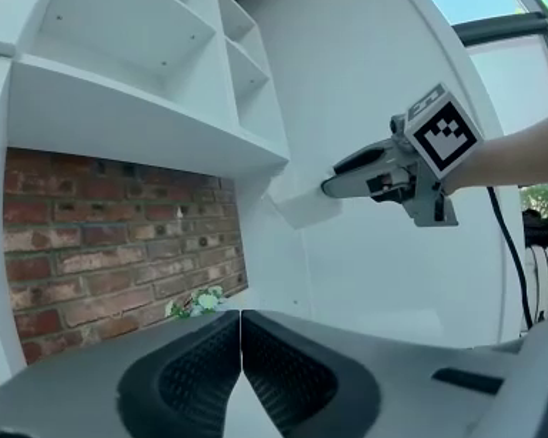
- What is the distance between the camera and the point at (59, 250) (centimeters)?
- 32.4 cm
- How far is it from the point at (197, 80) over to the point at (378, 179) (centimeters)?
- 50.1 cm
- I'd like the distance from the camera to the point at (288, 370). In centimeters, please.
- 7.6 cm
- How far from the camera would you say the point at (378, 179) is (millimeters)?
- 245 mm
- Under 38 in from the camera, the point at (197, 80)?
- Yes
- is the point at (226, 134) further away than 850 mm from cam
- No
